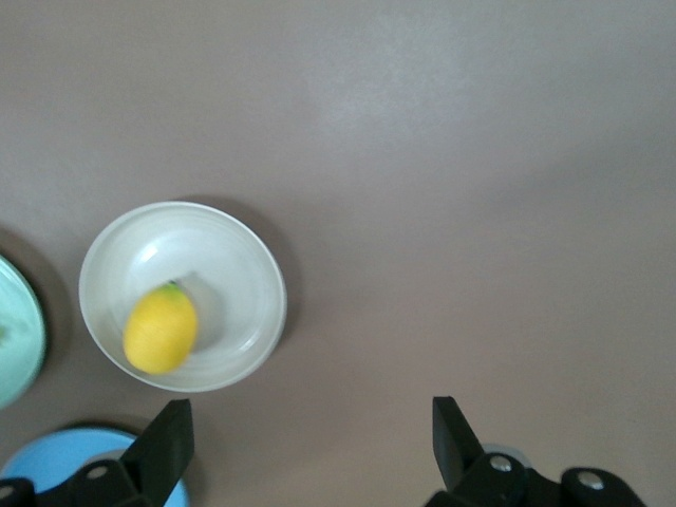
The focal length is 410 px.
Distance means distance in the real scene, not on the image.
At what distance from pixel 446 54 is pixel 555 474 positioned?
20.30 inches

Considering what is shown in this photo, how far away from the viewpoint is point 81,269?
391 millimetres

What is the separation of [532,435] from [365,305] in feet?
0.911

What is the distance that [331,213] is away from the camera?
41.9 centimetres

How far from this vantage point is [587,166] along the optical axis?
1.391 feet

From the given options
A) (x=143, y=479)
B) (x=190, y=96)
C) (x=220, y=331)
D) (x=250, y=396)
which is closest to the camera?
(x=143, y=479)

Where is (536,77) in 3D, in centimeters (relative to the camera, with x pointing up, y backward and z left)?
(17.5, -39.8, -19.2)

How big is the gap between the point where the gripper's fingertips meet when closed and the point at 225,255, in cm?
27.8

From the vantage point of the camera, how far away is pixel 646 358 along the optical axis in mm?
488

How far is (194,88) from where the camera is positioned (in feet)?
1.248

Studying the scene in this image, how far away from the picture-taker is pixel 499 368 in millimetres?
478

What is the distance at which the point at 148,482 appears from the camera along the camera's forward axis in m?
0.115

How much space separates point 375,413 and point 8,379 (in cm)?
38.6

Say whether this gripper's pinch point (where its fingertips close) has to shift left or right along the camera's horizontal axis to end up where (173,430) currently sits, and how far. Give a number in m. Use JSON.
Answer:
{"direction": "left", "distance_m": 0.043}

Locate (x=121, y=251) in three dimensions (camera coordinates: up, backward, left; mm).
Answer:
(3, -403, 217)

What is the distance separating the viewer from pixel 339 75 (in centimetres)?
38.6

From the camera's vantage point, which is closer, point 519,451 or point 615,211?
point 615,211

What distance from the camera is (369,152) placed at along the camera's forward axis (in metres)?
0.406

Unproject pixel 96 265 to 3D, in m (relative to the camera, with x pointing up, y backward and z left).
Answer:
(-0.010, -0.397, 0.239)

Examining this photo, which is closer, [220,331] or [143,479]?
[143,479]

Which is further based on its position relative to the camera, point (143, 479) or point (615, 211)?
point (615, 211)

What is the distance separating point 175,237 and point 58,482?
0.309 m

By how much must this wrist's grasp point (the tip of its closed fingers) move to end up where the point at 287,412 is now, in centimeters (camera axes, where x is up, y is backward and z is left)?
(-12.3, -31.0, 5.1)

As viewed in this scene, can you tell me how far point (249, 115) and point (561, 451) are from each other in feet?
1.787

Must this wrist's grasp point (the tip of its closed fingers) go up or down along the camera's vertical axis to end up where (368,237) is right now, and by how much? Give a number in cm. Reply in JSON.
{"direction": "up", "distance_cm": 7.9}

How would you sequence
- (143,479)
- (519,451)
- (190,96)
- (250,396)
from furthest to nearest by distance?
1. (519,451)
2. (250,396)
3. (190,96)
4. (143,479)

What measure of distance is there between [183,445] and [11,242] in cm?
38.5
